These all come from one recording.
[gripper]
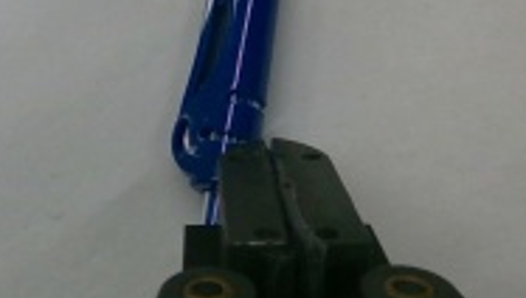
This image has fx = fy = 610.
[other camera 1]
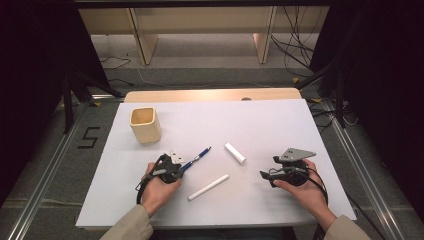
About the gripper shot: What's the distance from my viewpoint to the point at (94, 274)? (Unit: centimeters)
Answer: 11.3
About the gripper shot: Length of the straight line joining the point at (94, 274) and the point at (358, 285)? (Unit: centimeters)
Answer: 5.9
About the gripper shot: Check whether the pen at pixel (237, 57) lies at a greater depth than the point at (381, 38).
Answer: no
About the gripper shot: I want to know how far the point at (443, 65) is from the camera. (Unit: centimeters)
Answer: 12.4
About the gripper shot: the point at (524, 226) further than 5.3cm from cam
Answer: yes
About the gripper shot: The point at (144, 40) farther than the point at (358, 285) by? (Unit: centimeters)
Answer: 5.4
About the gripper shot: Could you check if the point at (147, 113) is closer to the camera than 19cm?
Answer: yes
